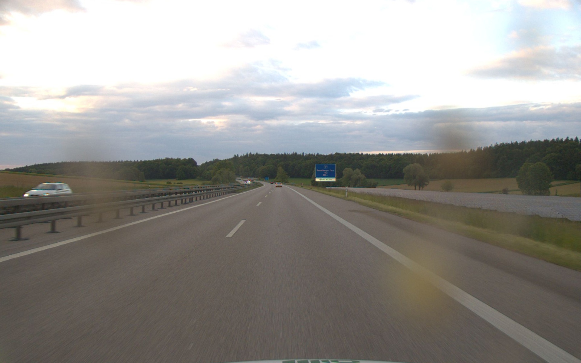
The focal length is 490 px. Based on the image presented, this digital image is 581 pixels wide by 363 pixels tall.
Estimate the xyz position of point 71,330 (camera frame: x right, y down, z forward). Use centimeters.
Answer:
(-229, 149, 500)

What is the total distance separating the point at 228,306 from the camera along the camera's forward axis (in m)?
5.94

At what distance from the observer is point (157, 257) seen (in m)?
9.68

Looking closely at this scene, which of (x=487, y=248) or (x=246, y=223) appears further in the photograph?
(x=246, y=223)

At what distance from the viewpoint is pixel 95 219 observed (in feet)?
68.4

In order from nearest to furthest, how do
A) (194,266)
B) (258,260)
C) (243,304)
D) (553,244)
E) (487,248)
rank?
1. (243,304)
2. (194,266)
3. (258,260)
4. (487,248)
5. (553,244)

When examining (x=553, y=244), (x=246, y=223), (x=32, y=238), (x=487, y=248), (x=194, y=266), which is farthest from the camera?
(x=246, y=223)

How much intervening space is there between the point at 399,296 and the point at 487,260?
3.96m

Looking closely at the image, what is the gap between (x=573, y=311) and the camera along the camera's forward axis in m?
5.86

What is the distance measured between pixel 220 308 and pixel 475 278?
4.31m

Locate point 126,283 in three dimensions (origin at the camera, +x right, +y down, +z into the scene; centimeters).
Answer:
(-252, 149, 728)

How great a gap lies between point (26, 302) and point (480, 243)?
1008 centimetres

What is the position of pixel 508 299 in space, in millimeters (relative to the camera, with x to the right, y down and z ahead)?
(2804, 1518, 6421)

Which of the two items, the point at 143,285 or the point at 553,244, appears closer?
the point at 143,285

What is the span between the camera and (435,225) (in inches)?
679

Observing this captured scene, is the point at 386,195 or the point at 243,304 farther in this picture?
the point at 386,195

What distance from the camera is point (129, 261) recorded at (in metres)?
9.28

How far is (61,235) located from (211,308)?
1016 cm

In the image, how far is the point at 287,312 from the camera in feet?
19.4

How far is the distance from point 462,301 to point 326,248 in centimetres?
509

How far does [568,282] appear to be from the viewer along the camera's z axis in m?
7.48

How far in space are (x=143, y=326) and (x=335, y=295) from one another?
8.46 ft

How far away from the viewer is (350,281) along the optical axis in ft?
24.8
